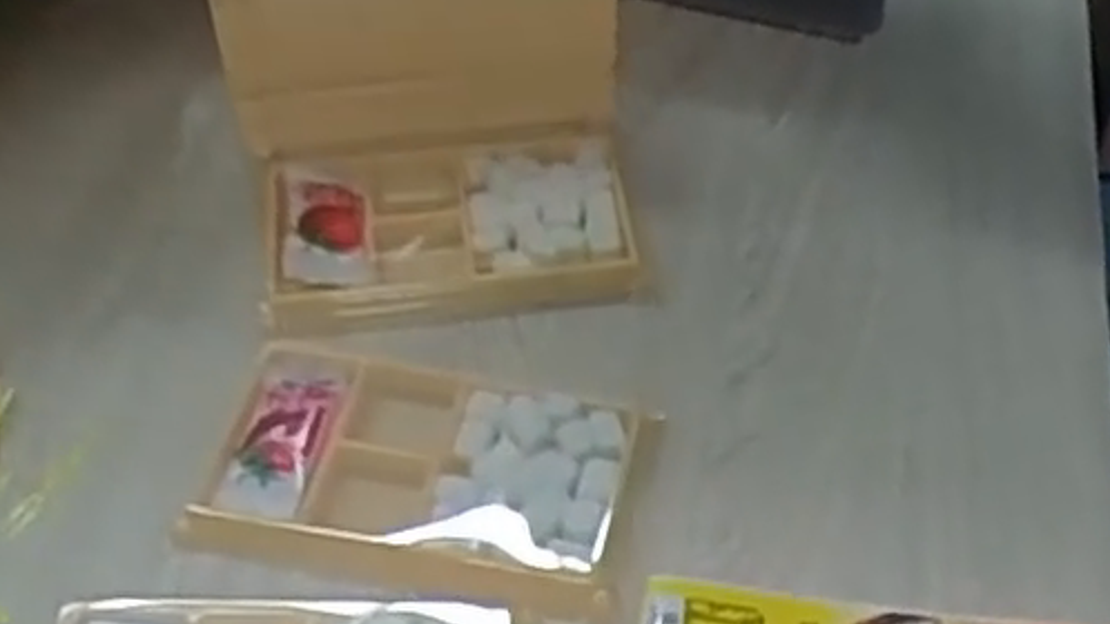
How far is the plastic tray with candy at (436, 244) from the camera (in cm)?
51.4
